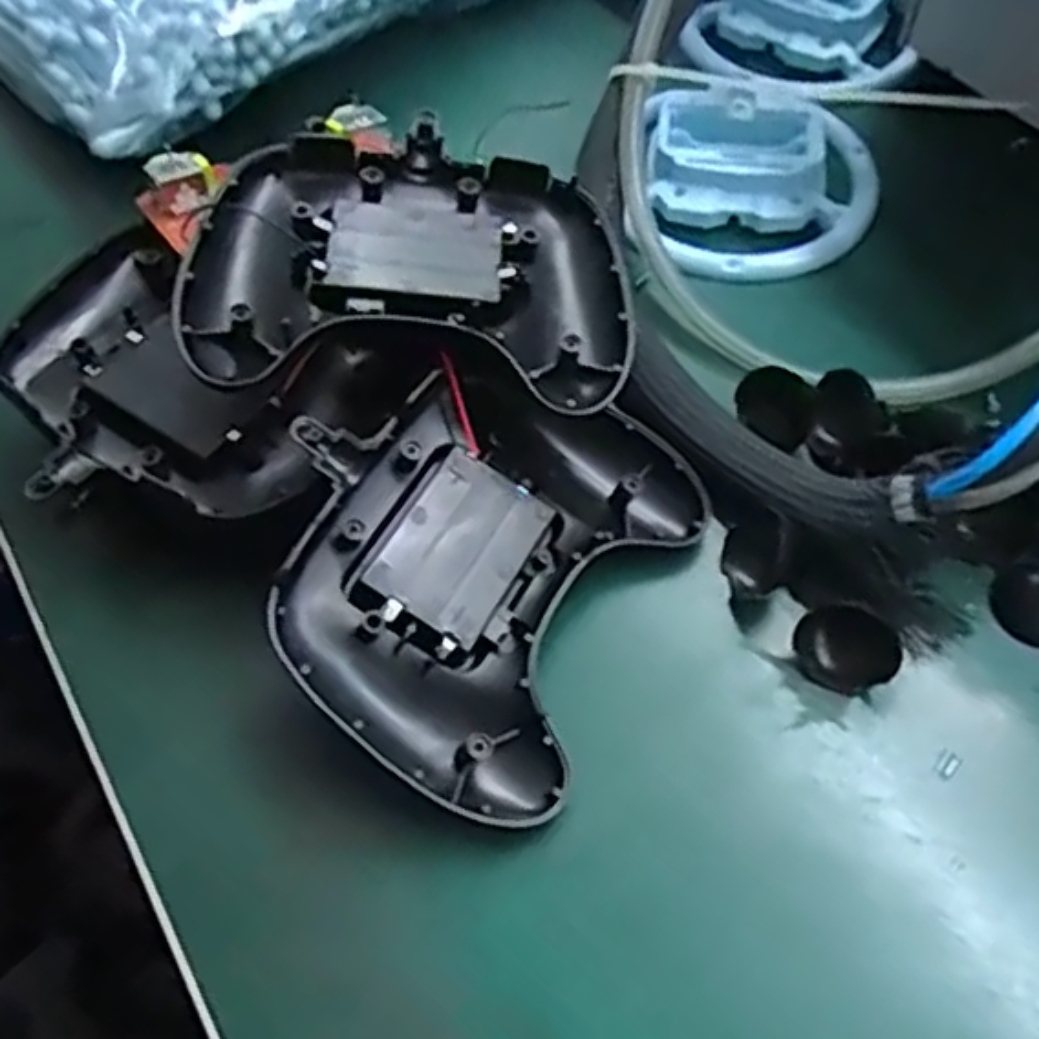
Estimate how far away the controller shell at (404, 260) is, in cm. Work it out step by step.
Edge pixels: (179, 266), (631, 303)
Actual span ≈ 13.3 cm
Apparent span = sqrt((631 - 179)^2 + (303 - 266)^2) = 454 px
Focal length ≈ 1060 px
Distance from the camera = focal length * actual span / apparent span = 1060 * 13.3 / 454 = 31.1 cm
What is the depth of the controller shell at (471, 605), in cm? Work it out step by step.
Edge pixels: (614, 409), (417, 792)
Actual span ≈ 11.9 cm
Apparent span = sqrt((614 - 417)^2 + (792 - 409)^2) = 431 px
Distance from the camera = focal length * actual span / apparent span = 1060 * 11.9 / 431 = 29.3 cm
